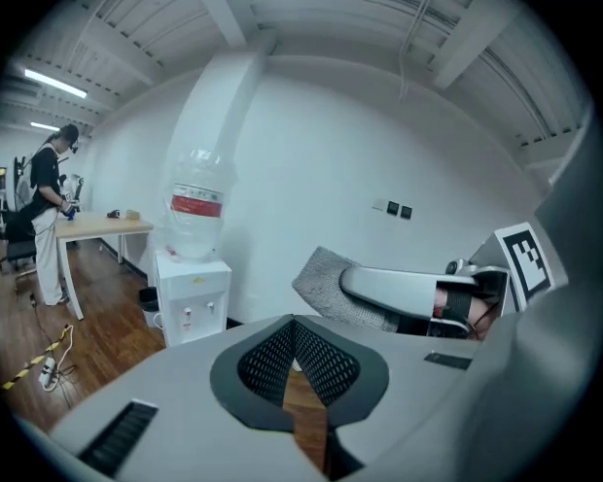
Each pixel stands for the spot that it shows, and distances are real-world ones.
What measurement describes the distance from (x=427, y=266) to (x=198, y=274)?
1.510 metres

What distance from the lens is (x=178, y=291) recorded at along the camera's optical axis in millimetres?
428

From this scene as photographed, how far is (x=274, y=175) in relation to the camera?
1.007 meters

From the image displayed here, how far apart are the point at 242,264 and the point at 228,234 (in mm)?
266

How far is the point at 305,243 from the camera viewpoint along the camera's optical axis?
104.4cm

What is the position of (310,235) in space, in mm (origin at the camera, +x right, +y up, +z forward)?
(66, 38, 1035)

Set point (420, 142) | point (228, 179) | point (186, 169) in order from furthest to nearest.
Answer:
point (420, 142), point (228, 179), point (186, 169)

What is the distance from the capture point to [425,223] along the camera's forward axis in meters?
0.954

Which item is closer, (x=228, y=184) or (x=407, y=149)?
(x=228, y=184)

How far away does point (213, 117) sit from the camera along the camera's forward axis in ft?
2.408

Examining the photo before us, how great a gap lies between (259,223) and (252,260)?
298 mm

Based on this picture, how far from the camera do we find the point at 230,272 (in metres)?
0.611

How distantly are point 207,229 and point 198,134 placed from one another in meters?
0.808

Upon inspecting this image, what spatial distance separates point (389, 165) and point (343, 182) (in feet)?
1.279

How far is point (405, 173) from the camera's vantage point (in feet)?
3.047

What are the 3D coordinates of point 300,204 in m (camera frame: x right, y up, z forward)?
(-0.010, 0.259, 1.019)

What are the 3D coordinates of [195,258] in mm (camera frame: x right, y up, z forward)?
(-439, -71, 522)

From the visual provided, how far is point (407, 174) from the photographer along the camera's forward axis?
92.8 centimetres

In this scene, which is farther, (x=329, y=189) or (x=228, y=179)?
(x=329, y=189)

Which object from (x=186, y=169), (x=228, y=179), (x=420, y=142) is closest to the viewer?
(x=186, y=169)

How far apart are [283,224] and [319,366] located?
100.0 centimetres

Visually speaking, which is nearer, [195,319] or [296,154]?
[195,319]

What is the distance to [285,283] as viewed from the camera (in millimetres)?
1085
